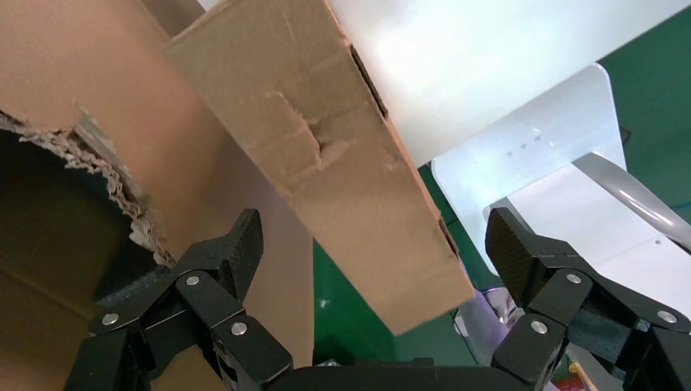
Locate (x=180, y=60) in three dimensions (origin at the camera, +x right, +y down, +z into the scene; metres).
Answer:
(-0.055, -0.046, 0.117)

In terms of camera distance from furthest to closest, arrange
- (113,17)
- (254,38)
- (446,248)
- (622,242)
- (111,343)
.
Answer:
1. (622,242)
2. (113,17)
3. (446,248)
4. (254,38)
5. (111,343)

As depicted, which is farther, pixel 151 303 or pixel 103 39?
pixel 103 39

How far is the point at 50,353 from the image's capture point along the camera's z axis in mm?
395

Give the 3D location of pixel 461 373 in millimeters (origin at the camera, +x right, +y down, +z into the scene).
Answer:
(24, 36, 72)

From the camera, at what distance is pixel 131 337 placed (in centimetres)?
9.0

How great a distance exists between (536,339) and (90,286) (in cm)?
54.3

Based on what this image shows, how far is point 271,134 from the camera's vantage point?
0.14 m

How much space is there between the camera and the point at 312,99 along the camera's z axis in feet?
0.42

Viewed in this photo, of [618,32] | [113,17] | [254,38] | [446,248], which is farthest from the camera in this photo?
[618,32]

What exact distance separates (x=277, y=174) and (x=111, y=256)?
1.451 ft

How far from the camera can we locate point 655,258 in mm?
697

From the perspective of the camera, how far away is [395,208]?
16.0cm

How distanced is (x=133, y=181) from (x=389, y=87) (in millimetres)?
280

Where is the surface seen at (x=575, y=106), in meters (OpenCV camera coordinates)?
(0.590, -0.241, 0.905)

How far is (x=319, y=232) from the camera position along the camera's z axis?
0.534 feet

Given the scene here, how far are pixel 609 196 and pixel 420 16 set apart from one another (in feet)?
2.50

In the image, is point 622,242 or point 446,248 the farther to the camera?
point 622,242

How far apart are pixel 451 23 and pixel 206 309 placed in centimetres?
36.5

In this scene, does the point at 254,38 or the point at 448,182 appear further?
the point at 448,182

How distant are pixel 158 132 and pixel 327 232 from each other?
17.0 cm

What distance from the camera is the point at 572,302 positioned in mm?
94

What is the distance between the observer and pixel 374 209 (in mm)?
159
